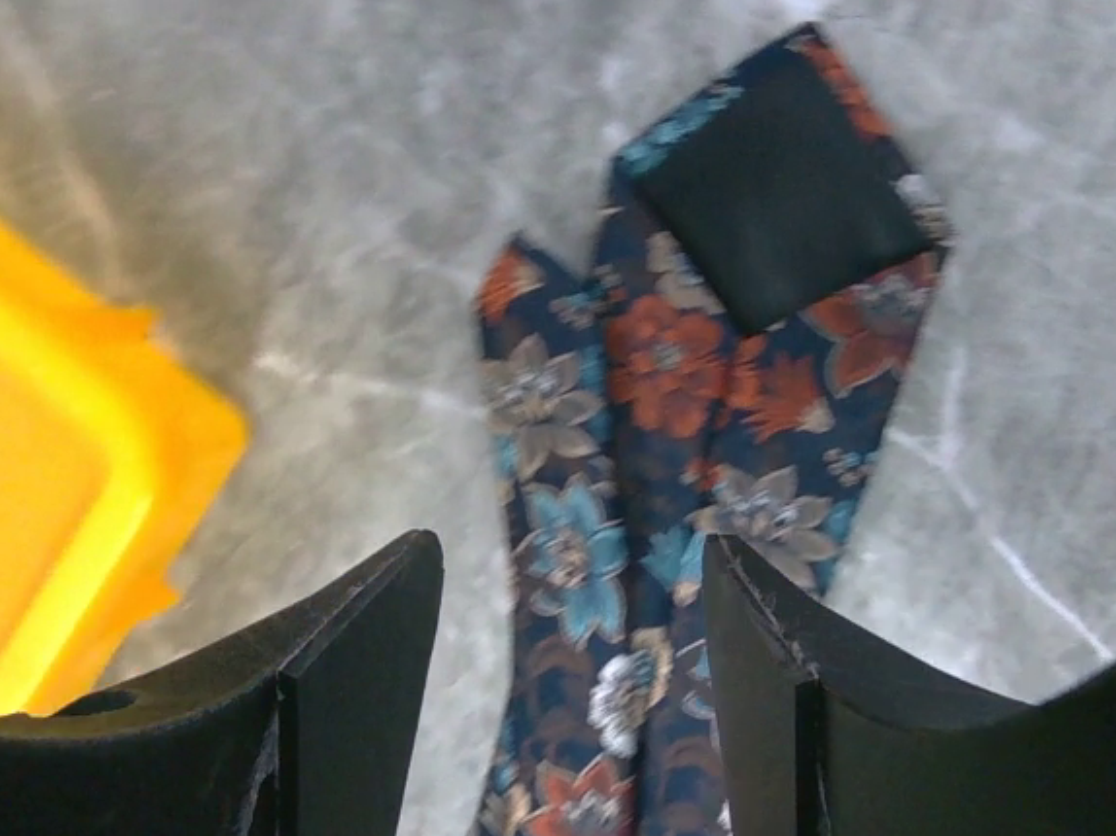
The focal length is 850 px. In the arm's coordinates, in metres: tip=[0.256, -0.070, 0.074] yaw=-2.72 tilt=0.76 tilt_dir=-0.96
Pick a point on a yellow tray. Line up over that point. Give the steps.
Yellow tray: pixel (0, 450)
Going straight down, the gripper lands at: (623, 492)
Error right in the picture: about -0.177 m
Error up in the picture: about 0.007 m
Picture right, in the arm's axes = (cos(yaw), sin(yaw)) = (cos(-2.72), sin(-2.72)) = (-0.912, -0.409)
Picture up, in the arm's axes = (-sin(yaw), cos(yaw)) = (0.409, -0.912)
Move = error right * picture right + error up * picture up = -0.177 * (-0.912, -0.409) + 0.007 * (0.409, -0.912) = (0.164, 0.066) m
Goal = tip + move = (0.256, -0.070) + (0.164, 0.066) = (0.420, -0.004) m
Distance to move = sqrt(0.164^2 + 0.066^2) = 0.177 m
Lined up before moving (within 0.02 m)? 0.177 >= 0.02, so no
